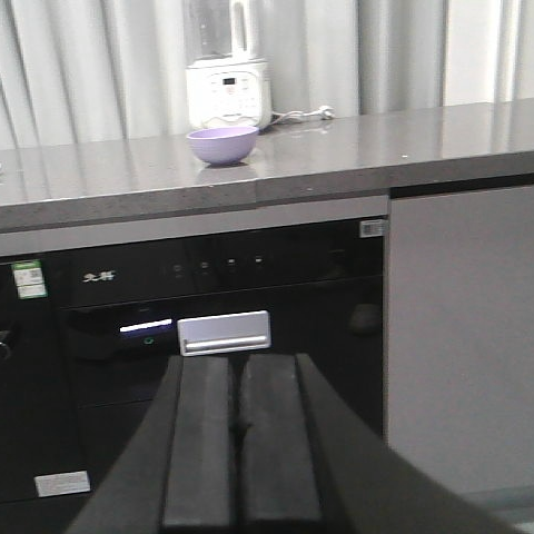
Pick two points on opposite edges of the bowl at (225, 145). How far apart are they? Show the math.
Actual span ≈ 11.7 cm
Edges: (191, 148), (254, 143)
Span in the image = √((254 − 191)² + (148 − 143)²) = 63 px
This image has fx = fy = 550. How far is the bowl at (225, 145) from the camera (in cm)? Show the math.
Distance from the camera = focal length × actual span ÷ span in the image = 550 × 11.7 ÷ 63 = 102.1 cm
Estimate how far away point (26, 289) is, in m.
0.95
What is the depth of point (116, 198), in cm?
90.6
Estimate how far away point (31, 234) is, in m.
0.93
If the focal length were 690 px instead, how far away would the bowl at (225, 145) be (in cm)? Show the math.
Distance from the camera = focal length × actual span ÷ span in the image = 690 × 11.7 ÷ 63 = 128.1 cm
